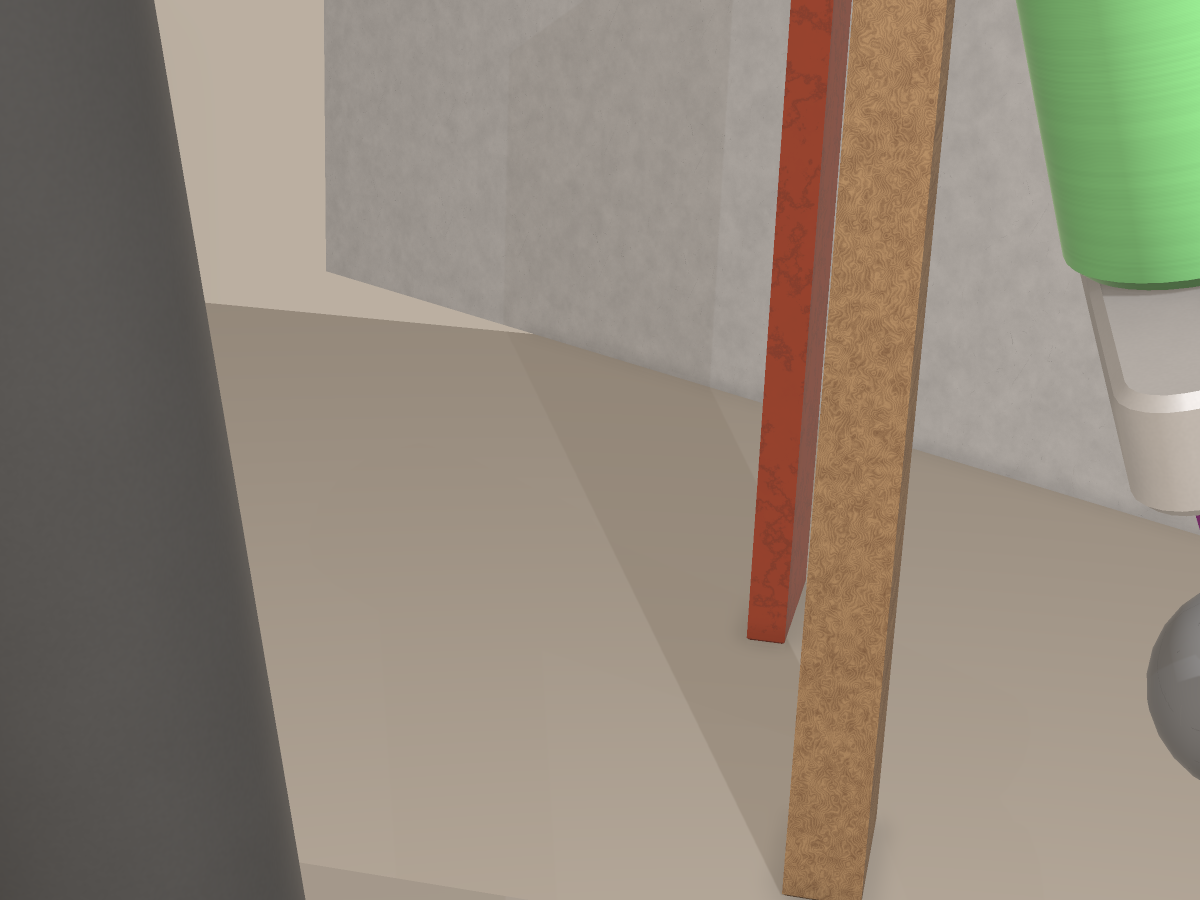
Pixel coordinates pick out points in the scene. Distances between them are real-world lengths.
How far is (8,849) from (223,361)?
441.3cm

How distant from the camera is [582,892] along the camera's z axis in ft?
7.297

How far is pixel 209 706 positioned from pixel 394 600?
2893 mm

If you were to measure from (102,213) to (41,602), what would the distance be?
0.146 ft

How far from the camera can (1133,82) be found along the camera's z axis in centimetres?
36.4

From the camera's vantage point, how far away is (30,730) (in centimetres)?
20.8

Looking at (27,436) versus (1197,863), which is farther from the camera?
(1197,863)

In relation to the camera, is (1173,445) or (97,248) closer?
(97,248)

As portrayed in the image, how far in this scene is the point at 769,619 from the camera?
116.75 inches

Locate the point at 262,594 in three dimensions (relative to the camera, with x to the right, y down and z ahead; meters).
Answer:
(-0.585, 0.250, 3.092)

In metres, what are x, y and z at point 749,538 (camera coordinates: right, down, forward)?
(0.289, 0.171, 3.451)

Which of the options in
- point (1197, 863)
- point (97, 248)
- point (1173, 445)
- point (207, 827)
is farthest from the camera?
point (1197, 863)

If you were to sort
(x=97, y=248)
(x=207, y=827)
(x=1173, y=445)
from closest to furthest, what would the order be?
(x=97, y=248), (x=207, y=827), (x=1173, y=445)

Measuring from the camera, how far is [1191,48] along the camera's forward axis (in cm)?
35.8

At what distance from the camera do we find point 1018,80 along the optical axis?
367.6 cm

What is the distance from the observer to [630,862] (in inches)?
90.41

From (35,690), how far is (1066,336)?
3659 mm

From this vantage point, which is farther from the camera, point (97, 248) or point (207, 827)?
point (207, 827)

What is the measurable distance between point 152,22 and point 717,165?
4178 millimetres

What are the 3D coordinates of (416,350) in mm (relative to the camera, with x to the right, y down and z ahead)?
(-484, -262, 4706)

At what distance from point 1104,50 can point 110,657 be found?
24.6 cm

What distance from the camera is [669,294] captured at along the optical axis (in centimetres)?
451.8

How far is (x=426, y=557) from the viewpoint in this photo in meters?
3.289
